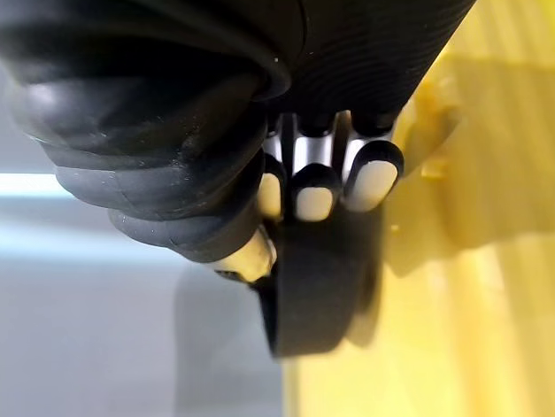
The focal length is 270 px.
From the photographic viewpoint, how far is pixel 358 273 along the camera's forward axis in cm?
13.3

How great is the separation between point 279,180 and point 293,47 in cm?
5.1

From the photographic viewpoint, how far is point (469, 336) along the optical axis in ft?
0.451

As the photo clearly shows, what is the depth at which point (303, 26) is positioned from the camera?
0.064m

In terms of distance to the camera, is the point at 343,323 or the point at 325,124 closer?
the point at 325,124

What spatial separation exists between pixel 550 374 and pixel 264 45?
164mm

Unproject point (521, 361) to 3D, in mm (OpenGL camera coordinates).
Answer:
(107, -67, -116)

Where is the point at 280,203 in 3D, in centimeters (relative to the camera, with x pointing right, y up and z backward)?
(0.1, 0.2, -11.3)

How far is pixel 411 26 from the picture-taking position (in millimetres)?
69

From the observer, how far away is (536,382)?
0.110m

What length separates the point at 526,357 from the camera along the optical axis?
4.54 inches

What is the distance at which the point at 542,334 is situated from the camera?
0.376 ft

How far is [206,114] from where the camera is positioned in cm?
5.4

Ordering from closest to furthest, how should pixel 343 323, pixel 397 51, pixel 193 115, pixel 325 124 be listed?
pixel 193 115
pixel 397 51
pixel 325 124
pixel 343 323

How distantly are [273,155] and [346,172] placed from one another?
0.103 ft

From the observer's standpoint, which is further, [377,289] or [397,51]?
[377,289]

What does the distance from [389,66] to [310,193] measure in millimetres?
52

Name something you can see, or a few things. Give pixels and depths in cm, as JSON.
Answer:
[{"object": "housing", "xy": [317, 292], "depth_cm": 13.9}]
